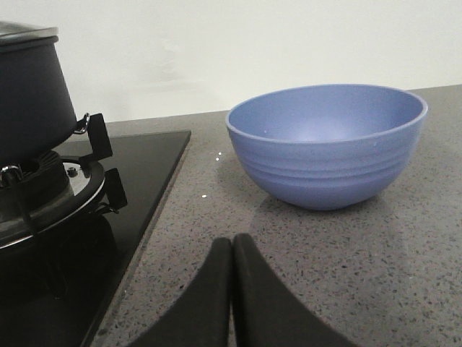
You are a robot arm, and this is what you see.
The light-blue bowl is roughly 4.8 inches across.
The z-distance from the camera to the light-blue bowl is 8.4 inches.
